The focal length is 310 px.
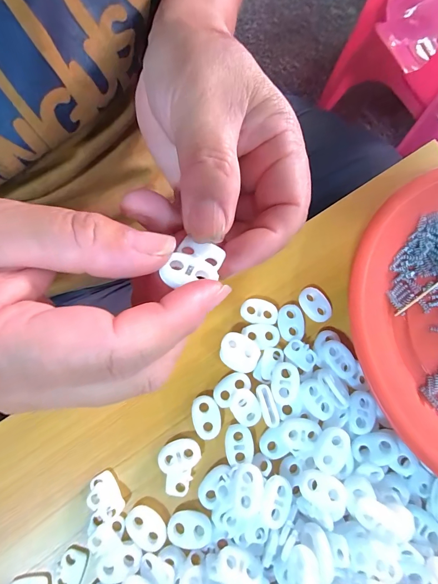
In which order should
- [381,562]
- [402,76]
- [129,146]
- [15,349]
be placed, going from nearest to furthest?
[15,349] < [381,562] < [129,146] < [402,76]

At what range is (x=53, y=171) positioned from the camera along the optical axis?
18.3 centimetres

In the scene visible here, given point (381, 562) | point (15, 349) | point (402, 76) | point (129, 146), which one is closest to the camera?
point (15, 349)

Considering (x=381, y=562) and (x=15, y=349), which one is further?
(x=381, y=562)

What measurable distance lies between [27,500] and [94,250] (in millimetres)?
152

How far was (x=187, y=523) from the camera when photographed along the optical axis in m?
0.157

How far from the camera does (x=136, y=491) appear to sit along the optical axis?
0.540 ft

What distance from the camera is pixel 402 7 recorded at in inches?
23.65

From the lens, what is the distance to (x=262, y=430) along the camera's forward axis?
173mm

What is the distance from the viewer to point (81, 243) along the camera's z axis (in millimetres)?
99

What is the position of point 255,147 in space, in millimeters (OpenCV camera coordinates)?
(16, -62, 134)

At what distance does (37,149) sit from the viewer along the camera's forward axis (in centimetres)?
16.1

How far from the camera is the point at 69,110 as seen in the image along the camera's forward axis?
0.159m

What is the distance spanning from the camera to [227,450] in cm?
16.7

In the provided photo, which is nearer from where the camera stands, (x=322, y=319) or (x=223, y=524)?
(x=223, y=524)

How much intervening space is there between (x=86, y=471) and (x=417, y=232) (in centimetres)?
23.8

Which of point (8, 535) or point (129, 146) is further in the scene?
point (129, 146)

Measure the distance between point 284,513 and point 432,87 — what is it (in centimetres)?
60.5

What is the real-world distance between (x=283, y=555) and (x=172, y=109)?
20.5 centimetres

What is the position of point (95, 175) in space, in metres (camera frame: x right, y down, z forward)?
(-0.081, -0.076, 0.204)

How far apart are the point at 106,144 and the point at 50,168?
1.47 inches

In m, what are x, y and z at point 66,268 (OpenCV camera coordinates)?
(-0.050, -0.008, 0.103)

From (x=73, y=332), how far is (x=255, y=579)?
0.144m
